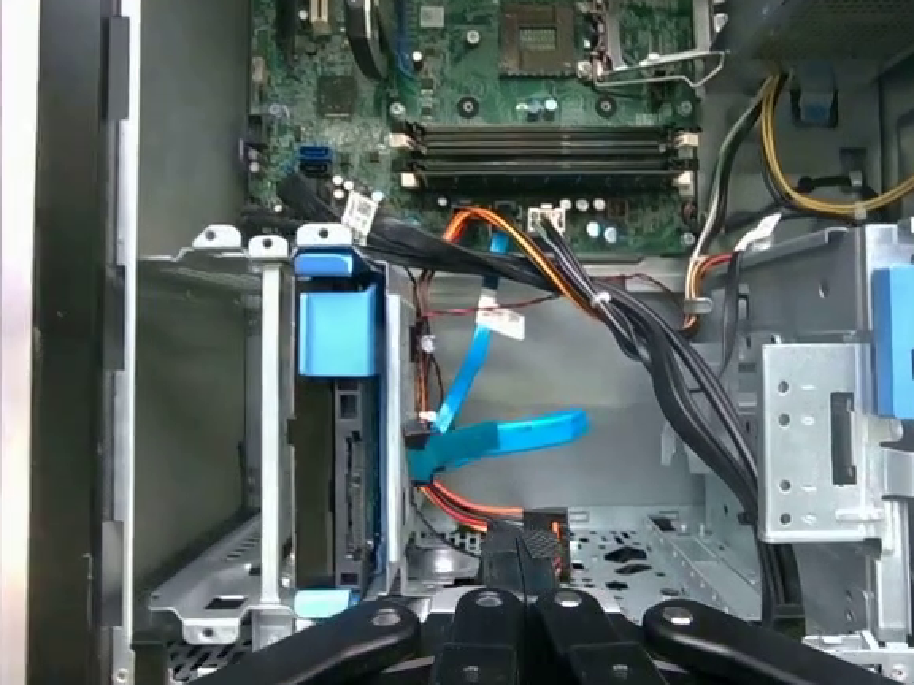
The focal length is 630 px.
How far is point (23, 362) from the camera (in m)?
0.36
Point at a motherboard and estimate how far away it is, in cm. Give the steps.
Position in the image: (429, 62)
Edge pixels: (251, 90), (696, 93)
Span in the image = √((696 - 251)² + (93 - 90)²) = 445 px
Physical span ≈ 24.2 cm
Distance from the camera = focal length · physical span / span in the image = 630 · 24.2 / 445 = 34.3 cm
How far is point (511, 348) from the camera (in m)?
0.36
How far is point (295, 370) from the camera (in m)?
0.20
